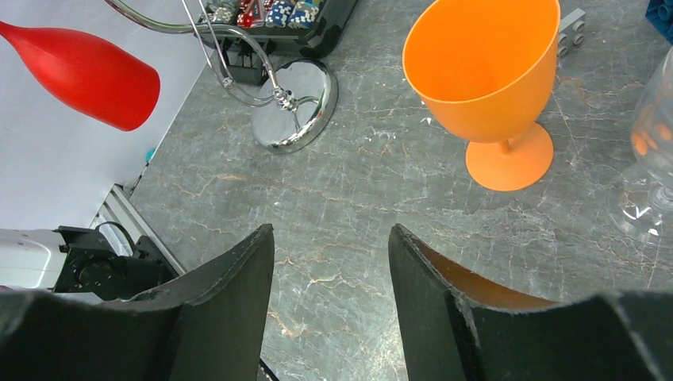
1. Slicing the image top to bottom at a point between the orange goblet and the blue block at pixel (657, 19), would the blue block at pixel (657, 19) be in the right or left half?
right
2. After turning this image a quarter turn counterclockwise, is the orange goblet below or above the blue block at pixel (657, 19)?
below
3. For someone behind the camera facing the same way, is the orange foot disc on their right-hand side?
yes
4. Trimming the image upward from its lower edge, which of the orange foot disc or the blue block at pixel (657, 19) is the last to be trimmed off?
the blue block
